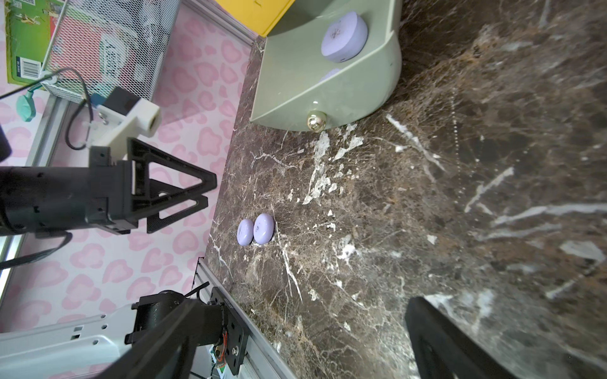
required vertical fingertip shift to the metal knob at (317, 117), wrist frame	up by 0.051 m
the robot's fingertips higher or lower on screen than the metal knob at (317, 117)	lower
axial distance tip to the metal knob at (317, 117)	0.175 m
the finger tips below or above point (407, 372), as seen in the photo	above
